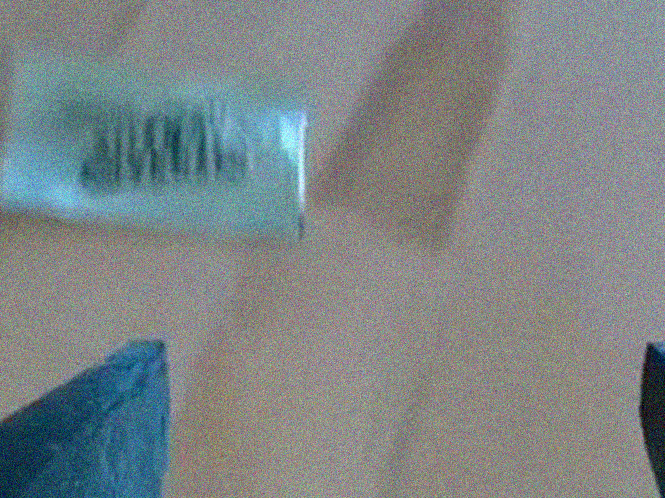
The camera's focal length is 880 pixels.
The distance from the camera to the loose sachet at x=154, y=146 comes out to 7.1 inches.
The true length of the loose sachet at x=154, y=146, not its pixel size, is 2.5 inches.
